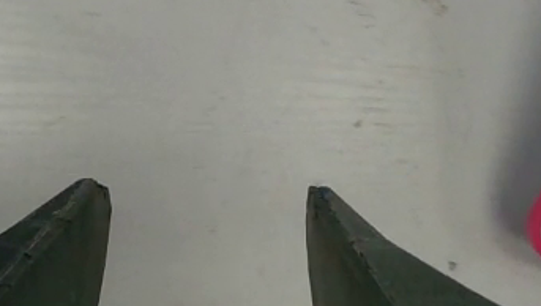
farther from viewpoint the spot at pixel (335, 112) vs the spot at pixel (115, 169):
the spot at pixel (335, 112)
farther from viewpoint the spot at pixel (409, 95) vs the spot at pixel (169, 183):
the spot at pixel (409, 95)
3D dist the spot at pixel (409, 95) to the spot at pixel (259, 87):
8 cm
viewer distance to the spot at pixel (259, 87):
29 cm
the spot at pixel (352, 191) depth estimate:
31 cm
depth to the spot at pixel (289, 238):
29 cm
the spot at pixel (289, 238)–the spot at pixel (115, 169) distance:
8 cm
